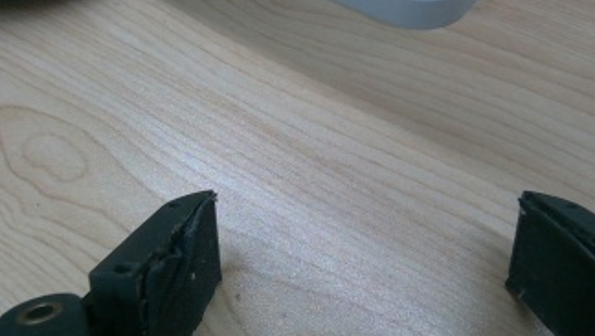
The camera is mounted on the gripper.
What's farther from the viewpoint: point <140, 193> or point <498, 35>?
It would be point <498, 35>.
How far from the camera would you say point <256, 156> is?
The depth is 0.121m.
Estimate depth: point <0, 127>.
0.135m from the camera.
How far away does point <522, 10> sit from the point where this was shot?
0.149m or so.
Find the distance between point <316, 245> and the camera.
Looks like 0.105m.
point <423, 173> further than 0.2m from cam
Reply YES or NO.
NO
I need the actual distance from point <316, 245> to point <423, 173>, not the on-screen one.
Roughly 0.038m in a straight line.
